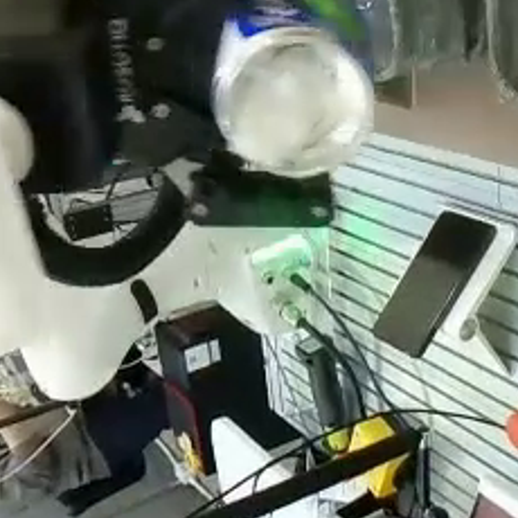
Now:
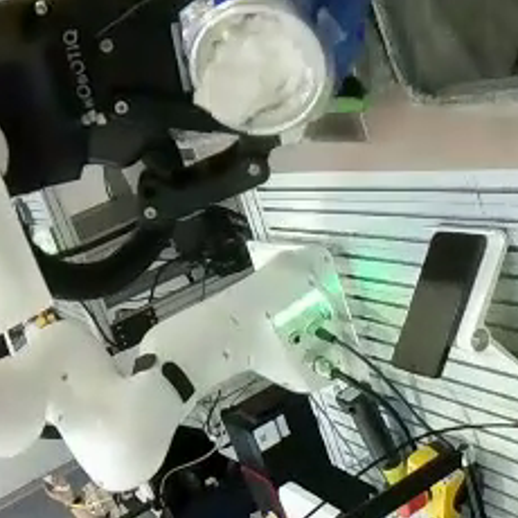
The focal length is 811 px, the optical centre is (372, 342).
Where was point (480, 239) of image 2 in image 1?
[490, 230]
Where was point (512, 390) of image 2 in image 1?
[480, 382]
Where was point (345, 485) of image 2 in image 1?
[283, 433]
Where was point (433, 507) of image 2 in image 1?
[372, 477]
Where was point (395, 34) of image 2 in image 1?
[500, 21]
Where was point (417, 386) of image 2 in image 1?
[382, 353]
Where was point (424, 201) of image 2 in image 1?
[441, 177]
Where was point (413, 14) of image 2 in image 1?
out of view
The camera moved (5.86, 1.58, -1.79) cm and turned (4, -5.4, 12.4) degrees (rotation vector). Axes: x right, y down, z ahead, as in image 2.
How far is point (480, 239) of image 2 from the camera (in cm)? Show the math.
Same point in image 1: (490, 230)
Lens distortion: small
With the camera's turn undone = (490, 230) rotated by (-4, 5.4, -12.4) degrees = (546, 254)
Disparity in x = 546 - 480 = 66 px
Pixels from centre = 546 - 372 = 174 px
Depth = (focal length · move right - pixels from centre · move ahead) / disparity = (811 · 5.86 - 174 · (-1.79)) / 66 = (4752.46 - (-311.46)) / 66 = 5063.92 / 66 = 76.7 cm
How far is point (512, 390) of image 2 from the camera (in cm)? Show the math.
Same point in image 1: (480, 382)
Lens distortion: small
With the camera's turn undone = (480, 382) rotated by (-4, 5.4, -12.4) degrees = (572, 407)
Disparity in x = 572 - 512 = 60 px
Pixels from centre = 572 - 372 = 200 px
Depth = (focal length · move right - pixels from centre · move ahead) / disparity = (811 · 5.86 - 200 · (-1.79)) / 60 = (4752.46 - (-358)) / 60 = 5110.46 / 60 = 85.2 cm
